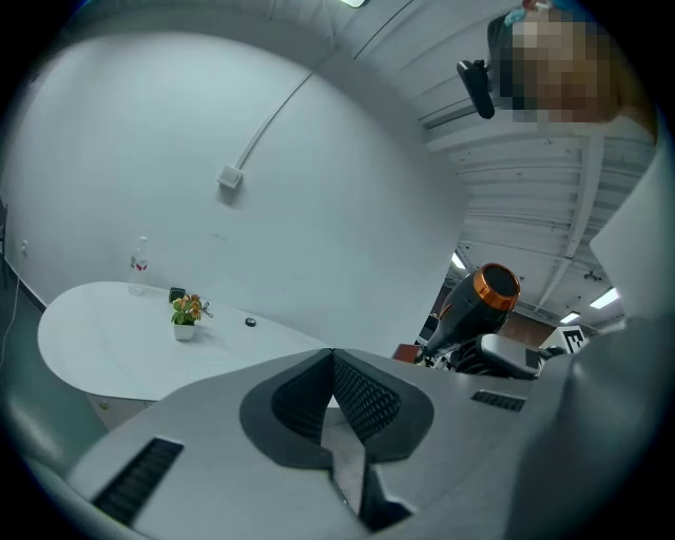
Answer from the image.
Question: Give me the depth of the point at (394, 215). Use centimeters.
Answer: approx. 104.0 centimeters

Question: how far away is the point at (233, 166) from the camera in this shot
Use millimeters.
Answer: approx. 573 millimeters

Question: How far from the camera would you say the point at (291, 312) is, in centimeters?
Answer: approx. 85.8 centimeters

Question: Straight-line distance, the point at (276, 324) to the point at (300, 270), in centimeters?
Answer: approx. 30.9 centimeters

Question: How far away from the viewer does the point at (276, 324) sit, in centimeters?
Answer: approx. 77.7 centimeters

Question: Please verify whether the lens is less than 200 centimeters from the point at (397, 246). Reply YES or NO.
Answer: YES

